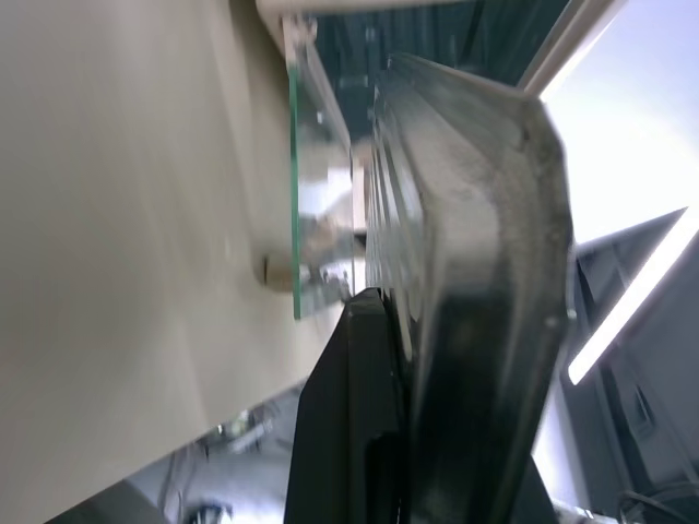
What's the 3D distance the point at [222, 144] to the point at [202, 112] in mm? Approx. 17 mm.
How far is the point at [246, 194] from where the picture was taken in mm? Approx. 202 mm.
What depth would a depth sensor at the camera report for the point at [234, 26] in mm? Approx. 198 mm.
Of the point at [185, 147] and the point at [222, 144], which one is farther from the camera? The point at [222, 144].
Tell me how far into the scene the point at [202, 112] sits, measured from the camera. (in mm) Approx. 166 mm.
distance camera the point at [131, 239]
(in mm) Approx. 130 mm.
What's the distance from my viewpoint to the point at [147, 177] in mm? Approx. 137 mm.
